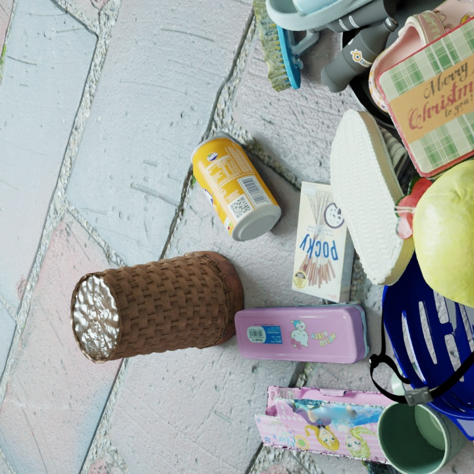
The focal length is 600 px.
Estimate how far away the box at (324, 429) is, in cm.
76.9
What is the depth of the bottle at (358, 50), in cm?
70.0
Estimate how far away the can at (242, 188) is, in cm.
85.2
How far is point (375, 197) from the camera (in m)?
0.636
